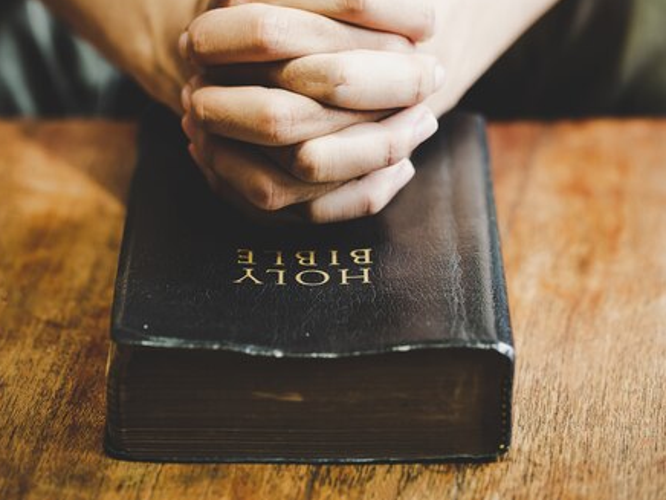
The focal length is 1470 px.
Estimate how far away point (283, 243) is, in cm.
57.5
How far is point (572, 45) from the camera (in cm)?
79.2
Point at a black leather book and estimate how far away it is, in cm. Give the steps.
Pixel: (310, 318)
Endpoints: (112, 327), (506, 312)
Size in the image = sqrt((506 - 112)^2 + (327 - 312)^2) = 394 px
Real size ≈ 14.3 cm
Distance = focal length * real size / size in the image = 1470 * 14.3 / 394 = 53.4 cm
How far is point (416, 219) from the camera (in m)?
0.59
